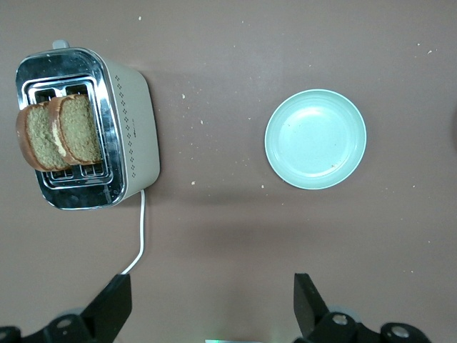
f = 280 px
Along the approach direction, how far is the toaster past the fingertips? Answer in inches. Digits only.
10.2
Along the approach direction, how far is the bread slice located at (72, 124) past the fingertips? Answer in inches. Digits only.
9.6
Where is the toaster left-right relative to the gripper fingers, and how far? Answer in inches.
left 9.3
Gripper needs to go left or right to reach the bread slice located at (72, 124)?
left
Need the vertical delta between the gripper's pointing axis and the toaster in tool coordinates. Answer in inches.
up 7.6
